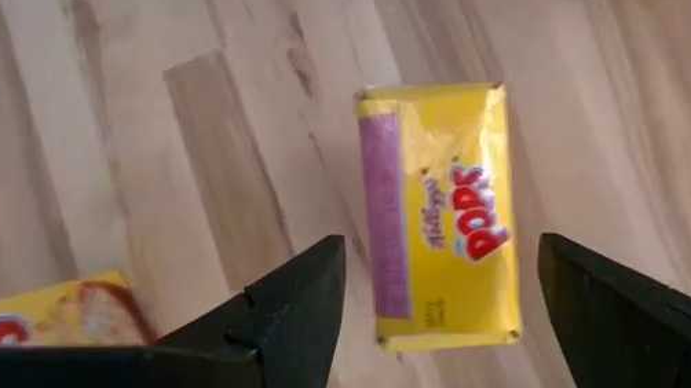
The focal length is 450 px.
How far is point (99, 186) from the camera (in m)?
0.266
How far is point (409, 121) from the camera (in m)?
0.119
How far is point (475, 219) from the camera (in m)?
0.116
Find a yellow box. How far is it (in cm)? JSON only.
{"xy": [434, 145], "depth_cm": 11.8}
